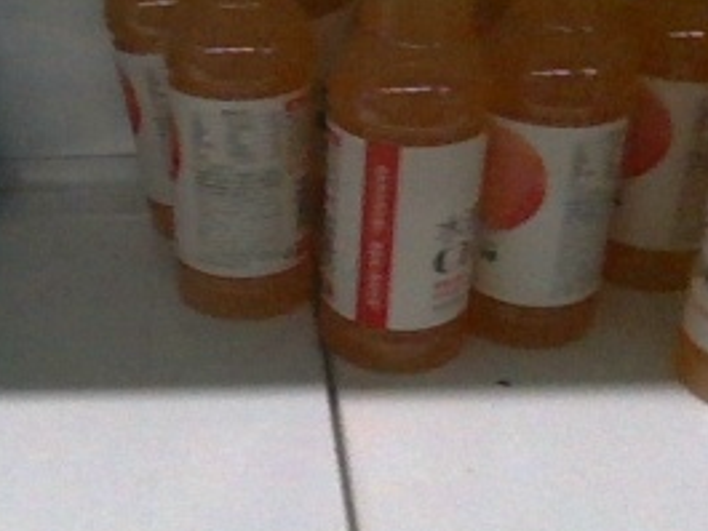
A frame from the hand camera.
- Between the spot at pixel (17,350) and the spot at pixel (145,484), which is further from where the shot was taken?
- The spot at pixel (17,350).
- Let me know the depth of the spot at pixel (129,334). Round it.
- 46 centimetres.
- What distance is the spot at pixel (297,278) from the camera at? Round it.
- 48 centimetres.
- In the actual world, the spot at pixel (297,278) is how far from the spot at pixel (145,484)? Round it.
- 13 centimetres.
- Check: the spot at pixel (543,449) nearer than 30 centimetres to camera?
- No.
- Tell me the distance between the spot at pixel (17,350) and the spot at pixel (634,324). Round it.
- 27 centimetres.
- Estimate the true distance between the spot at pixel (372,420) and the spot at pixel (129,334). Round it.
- 12 centimetres.
